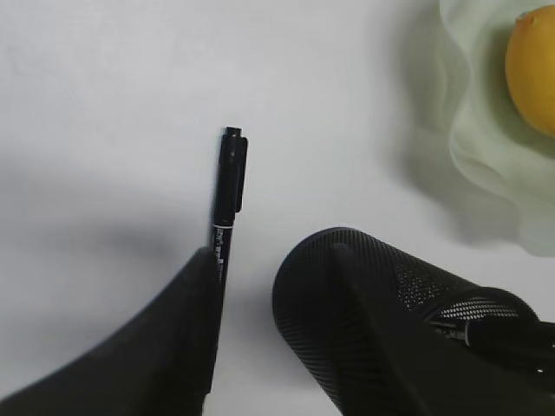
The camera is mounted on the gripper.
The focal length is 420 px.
1. The pen @ (228, 199) — left of the gripper or not? Reply YES or NO.
YES
2. Along the approach direction, how far must the gripper still advance to reach the pen @ (228, 199) (cm)?
8.9 cm
